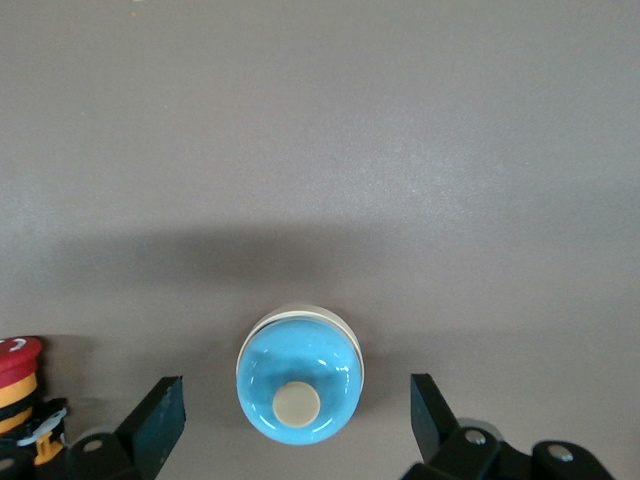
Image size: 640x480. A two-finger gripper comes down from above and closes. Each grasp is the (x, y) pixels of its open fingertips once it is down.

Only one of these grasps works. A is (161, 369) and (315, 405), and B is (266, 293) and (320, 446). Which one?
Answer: B

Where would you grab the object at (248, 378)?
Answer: [[222, 355], [379, 375]]

